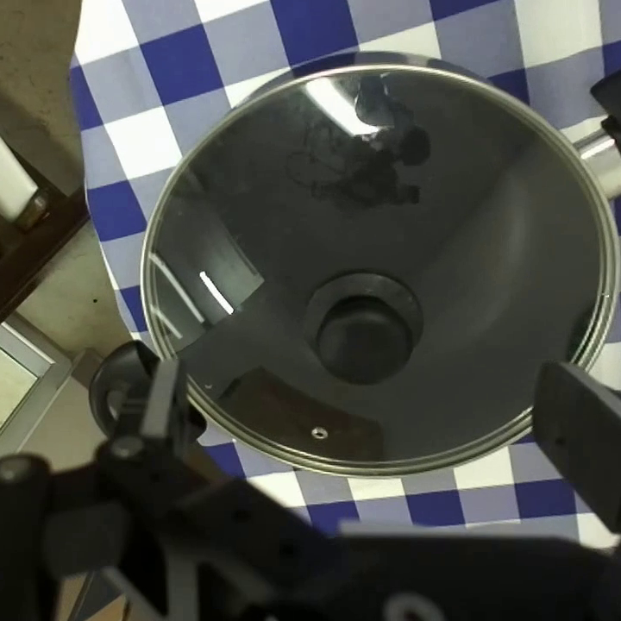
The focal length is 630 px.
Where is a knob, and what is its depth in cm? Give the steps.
Position in the image: (364, 341)
Endpoints: (328, 315), (398, 371)
Size in the image = √((398 − 328)² + (371 − 315)²) = 90 px
True size ≈ 4.4 cm
Depth = focal length × true size / size in the image = 630 × 4.4 / 90 = 30.8 cm
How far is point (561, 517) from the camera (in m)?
0.507
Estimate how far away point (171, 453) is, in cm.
11.6
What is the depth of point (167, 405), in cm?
13.1
